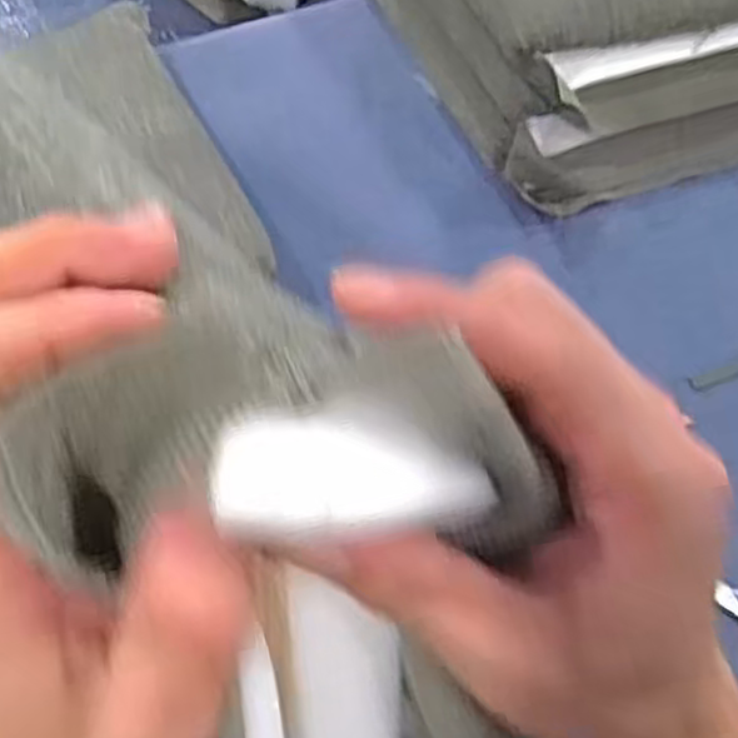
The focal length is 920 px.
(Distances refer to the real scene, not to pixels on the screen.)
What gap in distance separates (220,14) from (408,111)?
0.39 meters

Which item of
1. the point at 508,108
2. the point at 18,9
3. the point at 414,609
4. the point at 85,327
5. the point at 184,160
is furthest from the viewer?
the point at 18,9

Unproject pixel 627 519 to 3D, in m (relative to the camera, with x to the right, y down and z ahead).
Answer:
(0.051, 0.031, 0.193)

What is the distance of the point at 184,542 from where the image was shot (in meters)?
0.16

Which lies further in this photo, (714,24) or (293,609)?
(714,24)

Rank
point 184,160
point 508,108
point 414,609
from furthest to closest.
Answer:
point 508,108 → point 184,160 → point 414,609

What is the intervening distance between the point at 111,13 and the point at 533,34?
0.46 metres

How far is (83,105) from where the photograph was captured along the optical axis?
864 millimetres

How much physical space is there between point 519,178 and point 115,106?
40.9 cm

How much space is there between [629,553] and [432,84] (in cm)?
90.6

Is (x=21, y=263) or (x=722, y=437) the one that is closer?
(x=21, y=263)

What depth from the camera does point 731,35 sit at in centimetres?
95.0

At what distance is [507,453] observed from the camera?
18.5 centimetres

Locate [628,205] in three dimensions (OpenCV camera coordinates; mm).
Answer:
(265, -170, 982)

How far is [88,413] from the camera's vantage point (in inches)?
6.49

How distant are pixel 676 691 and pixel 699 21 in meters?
0.88

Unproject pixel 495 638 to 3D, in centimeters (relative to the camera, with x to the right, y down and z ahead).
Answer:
(2.6, 5.7, 19.8)

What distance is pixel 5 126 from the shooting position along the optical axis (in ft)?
2.76

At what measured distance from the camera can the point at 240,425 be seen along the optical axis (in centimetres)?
16.9

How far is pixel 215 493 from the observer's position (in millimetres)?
164

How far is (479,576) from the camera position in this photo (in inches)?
7.71

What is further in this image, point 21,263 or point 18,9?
point 18,9

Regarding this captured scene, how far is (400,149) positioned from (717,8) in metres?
0.34
